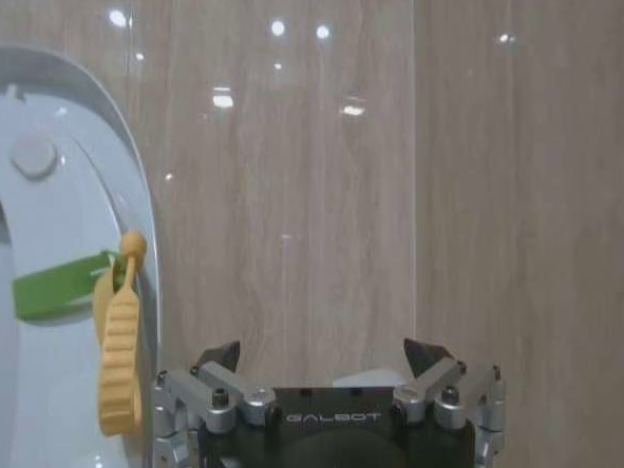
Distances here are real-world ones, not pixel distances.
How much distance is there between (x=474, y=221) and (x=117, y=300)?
14.91 inches

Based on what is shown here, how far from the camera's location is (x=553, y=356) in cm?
27.5

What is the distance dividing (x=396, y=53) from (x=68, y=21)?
1.848 ft

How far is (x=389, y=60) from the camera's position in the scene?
2.037 ft

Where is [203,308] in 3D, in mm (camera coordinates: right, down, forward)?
(-181, 93, 566)

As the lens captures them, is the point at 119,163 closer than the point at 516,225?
Yes

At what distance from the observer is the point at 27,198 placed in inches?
10.41

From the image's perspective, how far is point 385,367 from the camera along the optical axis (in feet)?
1.896

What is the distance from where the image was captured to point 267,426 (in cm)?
12.3

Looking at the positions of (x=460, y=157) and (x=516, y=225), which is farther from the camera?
(x=460, y=157)

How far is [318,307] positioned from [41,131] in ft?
1.354

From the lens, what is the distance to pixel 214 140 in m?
0.588

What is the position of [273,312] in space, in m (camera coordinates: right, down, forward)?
(-0.064, 0.100, 0.576)

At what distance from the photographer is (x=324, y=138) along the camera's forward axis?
0.604 metres

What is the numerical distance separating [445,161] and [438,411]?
1.367 feet

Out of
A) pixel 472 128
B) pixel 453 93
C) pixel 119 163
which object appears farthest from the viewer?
pixel 453 93

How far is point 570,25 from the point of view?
27.5cm

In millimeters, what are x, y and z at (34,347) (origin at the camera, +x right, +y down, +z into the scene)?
(-191, 59, 231)

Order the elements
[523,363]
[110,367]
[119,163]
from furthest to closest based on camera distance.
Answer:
[523,363] > [119,163] > [110,367]

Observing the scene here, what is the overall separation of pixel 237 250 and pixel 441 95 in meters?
0.371

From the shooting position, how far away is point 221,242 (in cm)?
57.8

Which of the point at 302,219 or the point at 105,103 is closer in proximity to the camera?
the point at 105,103

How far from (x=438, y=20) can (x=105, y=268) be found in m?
0.521
